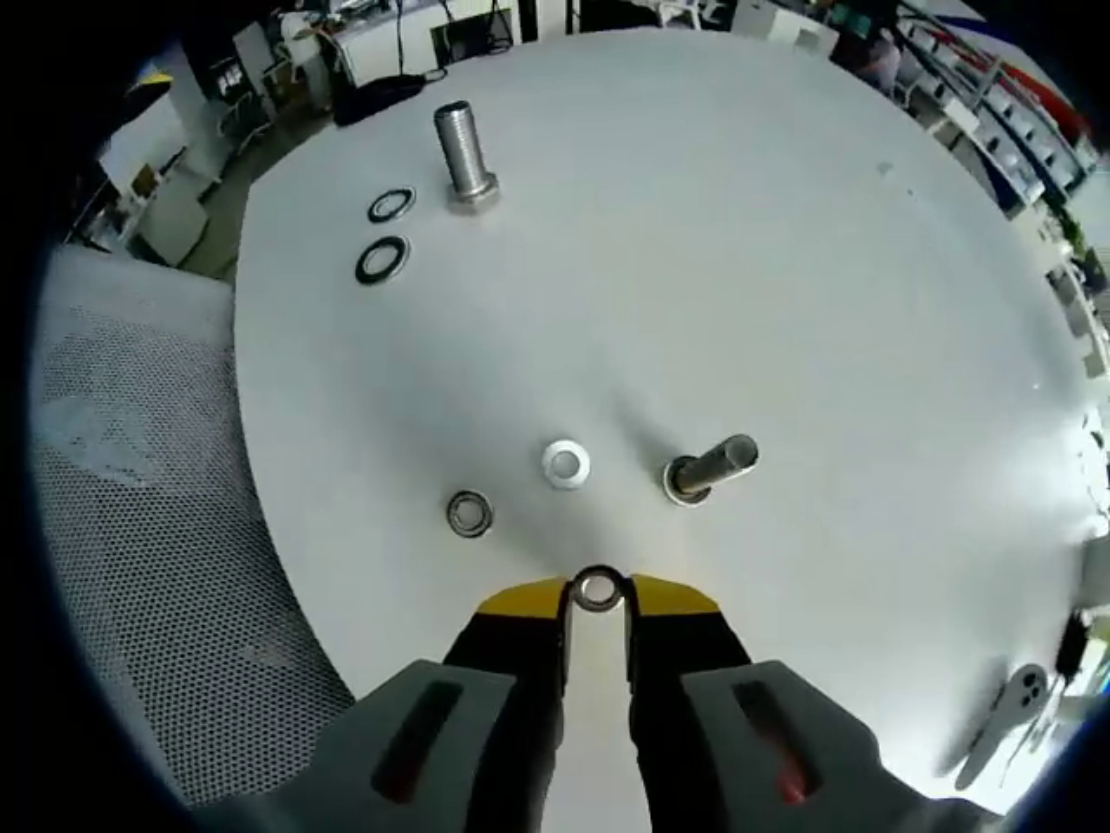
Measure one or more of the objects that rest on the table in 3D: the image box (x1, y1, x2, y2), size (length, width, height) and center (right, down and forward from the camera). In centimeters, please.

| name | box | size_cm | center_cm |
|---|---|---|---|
| silver metal bolt | [663, 434, 758, 505] | [1.8, 1.3, 6.1] | [4.5, 1.9, 10.5] |

